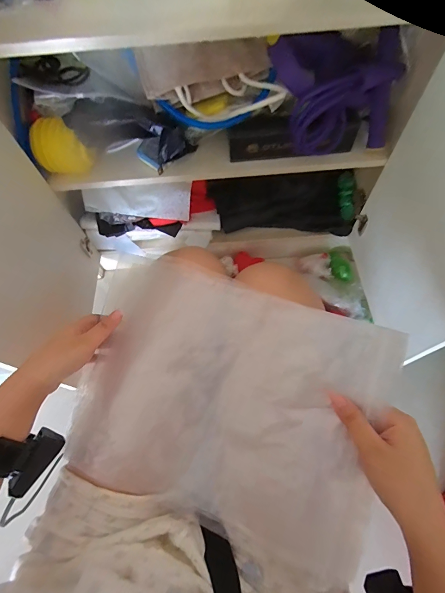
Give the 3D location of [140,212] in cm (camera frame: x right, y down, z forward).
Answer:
(-18.9, -19.6, 77.9)

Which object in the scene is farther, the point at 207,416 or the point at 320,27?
the point at 320,27

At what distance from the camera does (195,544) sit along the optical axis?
1.141ft

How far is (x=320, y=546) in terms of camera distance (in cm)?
32.0

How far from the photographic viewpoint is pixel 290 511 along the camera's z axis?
1.113 feet

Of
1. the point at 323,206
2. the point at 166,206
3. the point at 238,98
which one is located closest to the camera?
the point at 238,98

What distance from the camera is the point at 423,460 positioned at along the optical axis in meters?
0.289

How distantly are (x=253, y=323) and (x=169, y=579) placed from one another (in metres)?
0.255

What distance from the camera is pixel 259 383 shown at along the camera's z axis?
373 mm

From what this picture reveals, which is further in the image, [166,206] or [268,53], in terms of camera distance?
[166,206]

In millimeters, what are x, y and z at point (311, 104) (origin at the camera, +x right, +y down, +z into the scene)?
(149, -322, 564)

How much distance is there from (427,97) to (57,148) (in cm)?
64.0

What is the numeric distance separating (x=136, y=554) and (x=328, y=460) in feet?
0.685

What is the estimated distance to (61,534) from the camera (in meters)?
0.366

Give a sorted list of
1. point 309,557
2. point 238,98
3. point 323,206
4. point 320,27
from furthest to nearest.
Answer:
point 323,206 → point 238,98 → point 320,27 → point 309,557

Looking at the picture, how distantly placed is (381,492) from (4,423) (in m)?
0.365

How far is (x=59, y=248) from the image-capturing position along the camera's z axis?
0.766m

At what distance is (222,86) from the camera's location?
0.598 meters

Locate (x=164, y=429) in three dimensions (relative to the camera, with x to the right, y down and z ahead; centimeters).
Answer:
(-6.5, 15.1, 37.9)

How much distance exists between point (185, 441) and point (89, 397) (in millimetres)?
140

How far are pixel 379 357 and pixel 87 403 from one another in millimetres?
342

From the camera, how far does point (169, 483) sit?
14.64 inches

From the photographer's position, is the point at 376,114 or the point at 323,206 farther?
the point at 323,206
